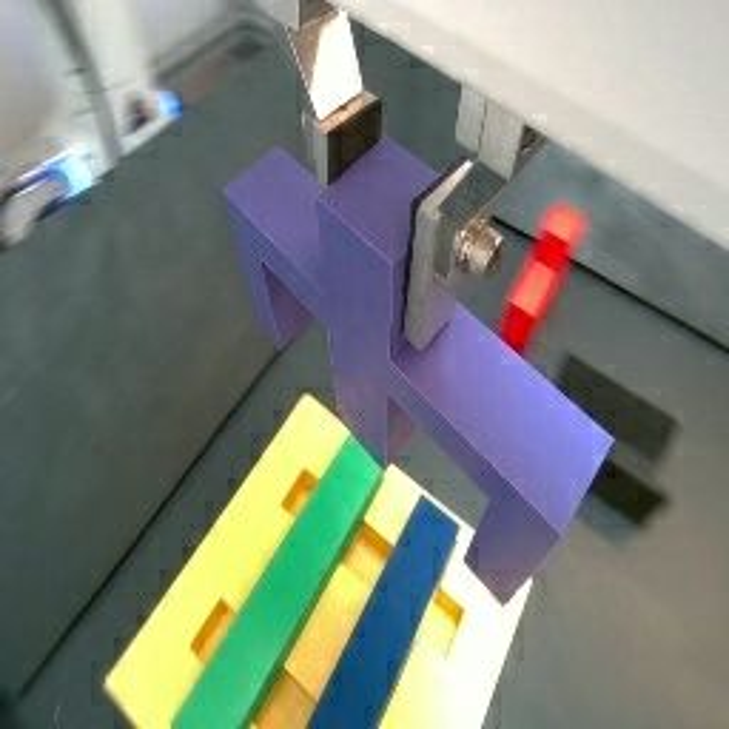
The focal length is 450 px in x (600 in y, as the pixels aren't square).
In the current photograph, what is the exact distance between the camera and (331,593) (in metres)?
0.346

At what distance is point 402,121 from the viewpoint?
0.654 meters

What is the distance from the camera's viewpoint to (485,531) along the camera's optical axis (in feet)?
0.524

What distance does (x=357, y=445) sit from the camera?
0.373 metres

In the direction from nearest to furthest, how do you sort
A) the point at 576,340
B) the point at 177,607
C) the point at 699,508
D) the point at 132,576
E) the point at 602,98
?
the point at 602,98 → the point at 177,607 → the point at 132,576 → the point at 699,508 → the point at 576,340

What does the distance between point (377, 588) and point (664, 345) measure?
0.437 meters

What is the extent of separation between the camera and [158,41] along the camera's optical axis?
0.892m

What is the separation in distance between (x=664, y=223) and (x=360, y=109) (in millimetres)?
561

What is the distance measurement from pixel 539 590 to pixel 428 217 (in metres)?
0.373

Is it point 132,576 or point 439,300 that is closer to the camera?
point 439,300

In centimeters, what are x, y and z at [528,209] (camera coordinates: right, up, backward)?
(23.5, 16.2, -60.6)

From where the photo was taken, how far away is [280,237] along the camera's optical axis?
174 millimetres

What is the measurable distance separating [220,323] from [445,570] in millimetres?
287

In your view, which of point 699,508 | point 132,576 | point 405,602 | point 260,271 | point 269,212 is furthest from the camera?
point 699,508

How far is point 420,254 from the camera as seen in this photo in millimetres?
118

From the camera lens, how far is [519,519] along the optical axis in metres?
0.136

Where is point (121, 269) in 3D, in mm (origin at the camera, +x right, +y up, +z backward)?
(-215, 68, -406)

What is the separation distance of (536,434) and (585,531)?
350mm

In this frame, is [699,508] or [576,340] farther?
[576,340]

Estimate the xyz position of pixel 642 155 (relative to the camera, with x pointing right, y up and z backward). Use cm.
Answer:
(4.0, 2.2, -6.1)

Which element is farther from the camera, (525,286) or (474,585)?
(525,286)

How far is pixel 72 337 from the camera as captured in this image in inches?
14.98

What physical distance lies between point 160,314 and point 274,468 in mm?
160
